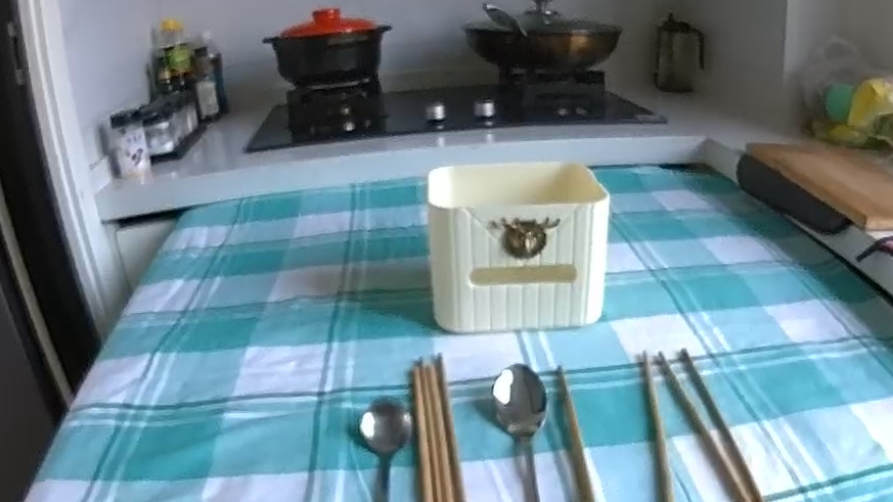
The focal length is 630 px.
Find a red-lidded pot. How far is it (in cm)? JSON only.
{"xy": [332, 48], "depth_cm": 106.5}
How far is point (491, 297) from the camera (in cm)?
57.1
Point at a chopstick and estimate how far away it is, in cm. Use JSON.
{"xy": [582, 473], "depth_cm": 41.8}
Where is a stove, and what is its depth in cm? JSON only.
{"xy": [321, 113], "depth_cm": 112.2}
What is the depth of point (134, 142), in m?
0.933
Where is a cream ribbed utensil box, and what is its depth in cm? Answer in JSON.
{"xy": [520, 237], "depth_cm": 53.8}
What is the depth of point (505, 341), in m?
0.576
